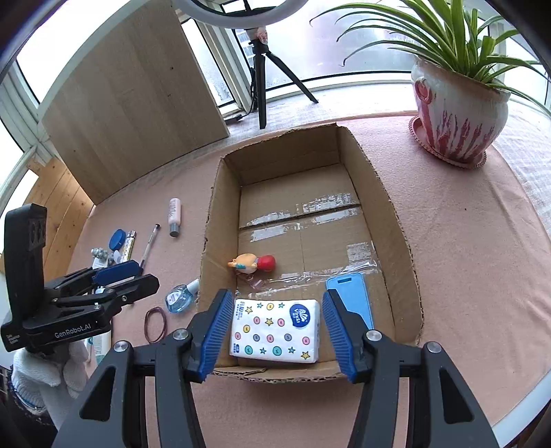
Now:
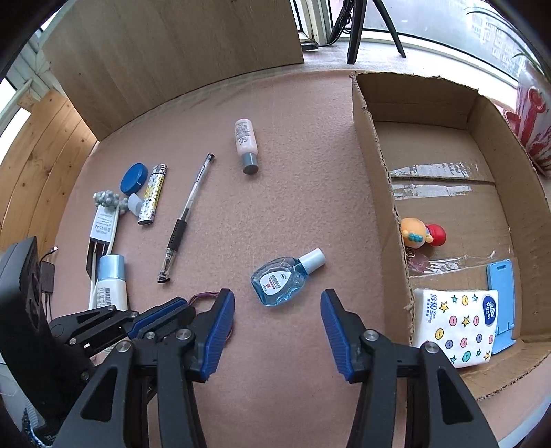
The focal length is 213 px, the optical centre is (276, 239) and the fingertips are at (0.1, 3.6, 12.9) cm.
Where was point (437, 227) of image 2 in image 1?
[267, 257]
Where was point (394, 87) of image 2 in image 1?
[254, 155]
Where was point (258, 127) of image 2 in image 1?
[184, 202]
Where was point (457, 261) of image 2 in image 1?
[297, 279]
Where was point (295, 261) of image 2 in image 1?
[185, 286]
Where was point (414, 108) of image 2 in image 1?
[279, 163]
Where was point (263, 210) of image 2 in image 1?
[178, 258]
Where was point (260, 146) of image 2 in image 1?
[183, 217]
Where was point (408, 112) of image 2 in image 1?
[275, 169]
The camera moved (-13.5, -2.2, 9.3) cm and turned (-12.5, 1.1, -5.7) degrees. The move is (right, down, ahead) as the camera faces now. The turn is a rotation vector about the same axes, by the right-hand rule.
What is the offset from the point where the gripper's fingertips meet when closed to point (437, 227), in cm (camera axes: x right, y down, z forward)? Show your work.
Same point in image 1: (267, 257)
Lens distortion: too large to triangulate
Estimated depth ≈ 12.4 cm
Right of the camera ≈ 11.9 cm
Down from the camera ≈ -0.9 cm
Offset = (right, down, depth) − fingertips = (11.9, -0.9, 12.4) − (0.1, 3.6, 12.9) = (11.8, -4.5, -0.5) cm
Would the fingertips close on that exact spot? no
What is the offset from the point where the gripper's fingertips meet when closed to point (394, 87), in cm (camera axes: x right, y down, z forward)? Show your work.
Same point in image 1: (254, 155)
Lens distortion: too large to triangulate
Estimated depth ≈ 14.6 cm
Right of the camera ≈ 11.7 cm
Down from the camera ≈ -15.0 cm
Offset = (right, down, depth) − fingertips = (11.7, -15.0, 14.6) − (0.1, 3.6, 12.9) = (11.6, -18.6, 1.7) cm
Would the fingertips close on that exact spot? no
